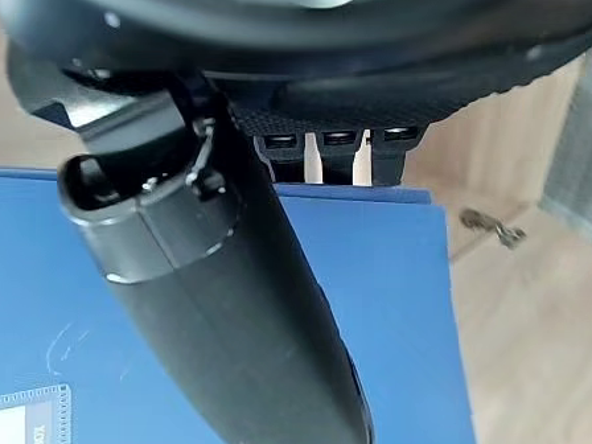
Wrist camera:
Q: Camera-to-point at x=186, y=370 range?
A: 3 inches
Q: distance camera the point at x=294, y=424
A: 3 inches
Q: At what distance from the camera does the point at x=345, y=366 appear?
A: 3 inches
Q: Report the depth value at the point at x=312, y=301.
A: 3 inches
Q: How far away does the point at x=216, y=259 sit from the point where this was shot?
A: 2 inches
